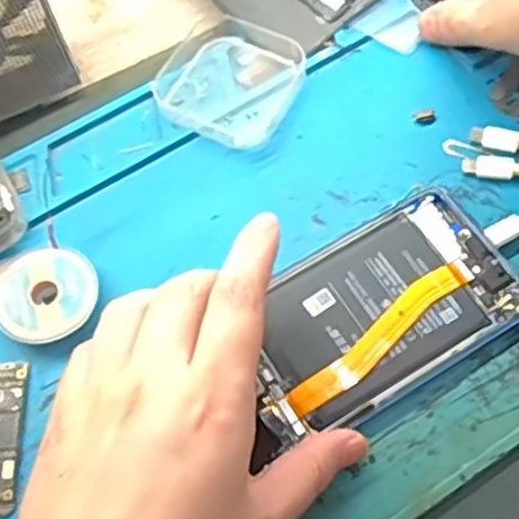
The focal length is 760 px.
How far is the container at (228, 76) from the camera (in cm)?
37.7
